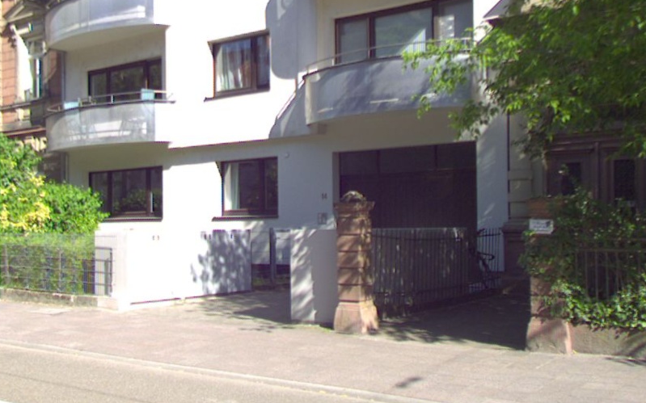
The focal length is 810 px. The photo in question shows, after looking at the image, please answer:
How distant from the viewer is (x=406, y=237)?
12.4 metres

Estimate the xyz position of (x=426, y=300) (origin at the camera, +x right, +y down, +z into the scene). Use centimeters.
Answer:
(158, 150, 1290)

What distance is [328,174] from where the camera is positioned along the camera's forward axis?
17791 millimetres

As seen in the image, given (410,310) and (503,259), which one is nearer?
(410,310)

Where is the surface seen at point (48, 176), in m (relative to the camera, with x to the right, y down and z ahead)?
(-8.19, -0.75, 23.22)

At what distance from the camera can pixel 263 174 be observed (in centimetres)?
2266

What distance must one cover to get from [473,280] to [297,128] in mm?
5613

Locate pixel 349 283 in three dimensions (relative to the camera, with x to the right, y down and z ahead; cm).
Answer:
(32, 102, 1052)

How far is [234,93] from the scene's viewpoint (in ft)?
62.8

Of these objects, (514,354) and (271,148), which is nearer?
(514,354)

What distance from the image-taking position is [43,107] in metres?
23.5

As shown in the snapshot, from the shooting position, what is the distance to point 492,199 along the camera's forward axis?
1577cm

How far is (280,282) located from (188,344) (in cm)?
784

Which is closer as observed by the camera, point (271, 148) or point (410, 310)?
point (410, 310)

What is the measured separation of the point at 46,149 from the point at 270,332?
13.4m

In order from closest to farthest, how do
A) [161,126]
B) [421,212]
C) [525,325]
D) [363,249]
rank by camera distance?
[363,249]
[525,325]
[421,212]
[161,126]

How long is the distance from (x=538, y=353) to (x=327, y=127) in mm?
9544

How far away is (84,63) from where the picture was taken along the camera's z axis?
73.2 ft

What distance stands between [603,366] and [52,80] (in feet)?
62.6

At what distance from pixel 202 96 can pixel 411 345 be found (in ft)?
37.1

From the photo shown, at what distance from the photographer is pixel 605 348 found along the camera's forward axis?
29.7 ft

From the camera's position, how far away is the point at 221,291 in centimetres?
1536

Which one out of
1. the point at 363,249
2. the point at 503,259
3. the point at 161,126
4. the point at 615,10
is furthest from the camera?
the point at 161,126
